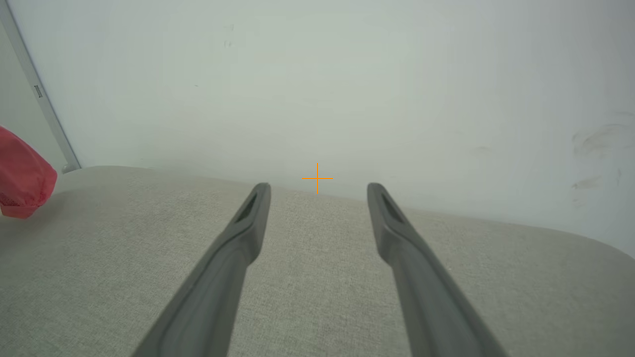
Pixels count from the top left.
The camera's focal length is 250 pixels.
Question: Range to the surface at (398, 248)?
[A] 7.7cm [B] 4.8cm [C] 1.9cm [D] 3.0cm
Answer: [A]

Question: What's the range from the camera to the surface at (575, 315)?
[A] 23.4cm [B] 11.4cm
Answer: [A]

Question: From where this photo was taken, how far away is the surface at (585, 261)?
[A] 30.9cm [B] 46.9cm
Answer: [A]

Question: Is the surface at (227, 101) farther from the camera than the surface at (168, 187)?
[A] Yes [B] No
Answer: [A]

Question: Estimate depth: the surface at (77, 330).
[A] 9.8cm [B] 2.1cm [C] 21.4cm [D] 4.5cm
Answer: [C]

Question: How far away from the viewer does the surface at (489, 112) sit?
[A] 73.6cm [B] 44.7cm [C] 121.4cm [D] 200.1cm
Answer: [B]

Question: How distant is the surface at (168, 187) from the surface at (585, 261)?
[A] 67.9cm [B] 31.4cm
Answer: [A]

